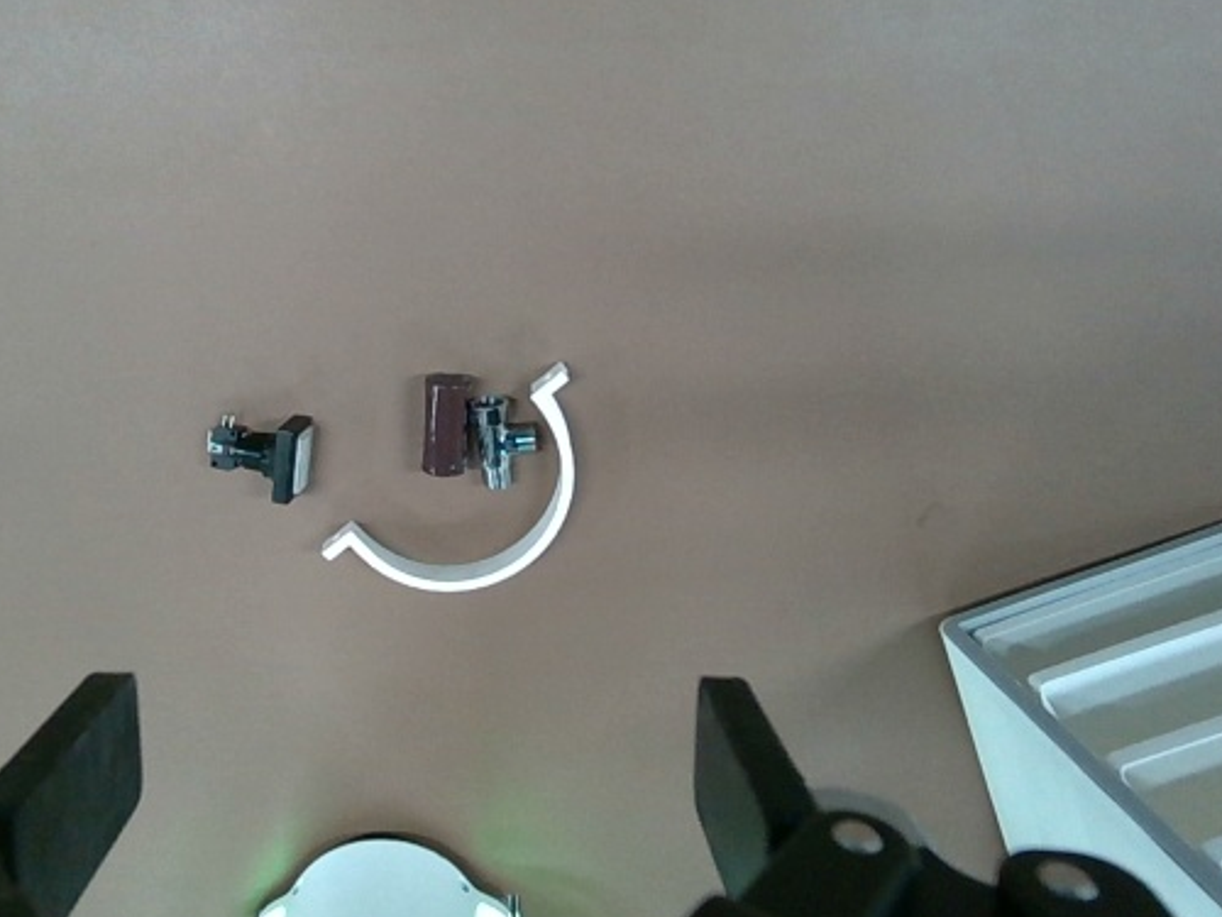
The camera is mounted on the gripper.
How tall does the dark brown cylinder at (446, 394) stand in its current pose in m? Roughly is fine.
It's 0.03 m tall.

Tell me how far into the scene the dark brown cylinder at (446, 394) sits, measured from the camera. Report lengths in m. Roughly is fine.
Roughly 0.58 m.

